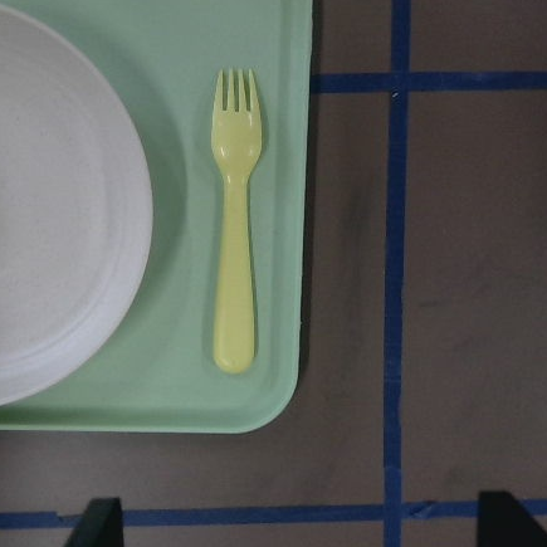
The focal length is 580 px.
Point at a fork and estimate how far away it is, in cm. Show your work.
Position in the image: (238, 113)
Endpoints: (236, 72), (236, 372)
Span in the image = 372 - 72 = 300 px
True span: about 15.8 cm
Distance = focal length * true span / span in the image = 580 * 15.8 / 300 = 30.5 cm
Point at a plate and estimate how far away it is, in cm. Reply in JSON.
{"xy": [50, 199], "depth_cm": 30.8}
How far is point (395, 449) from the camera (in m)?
0.330
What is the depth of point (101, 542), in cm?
12.5
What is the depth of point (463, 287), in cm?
32.0
